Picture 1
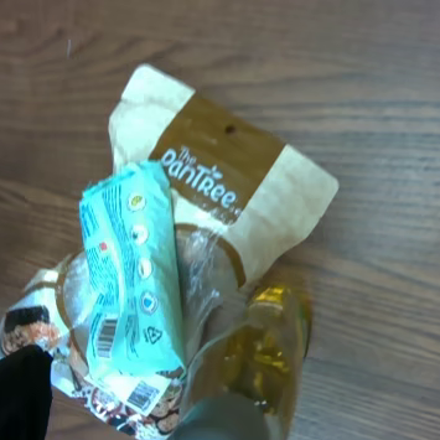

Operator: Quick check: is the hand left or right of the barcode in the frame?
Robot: right
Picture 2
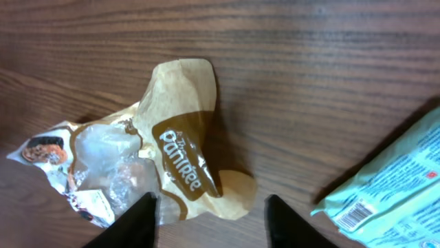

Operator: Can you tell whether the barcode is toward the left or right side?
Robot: right
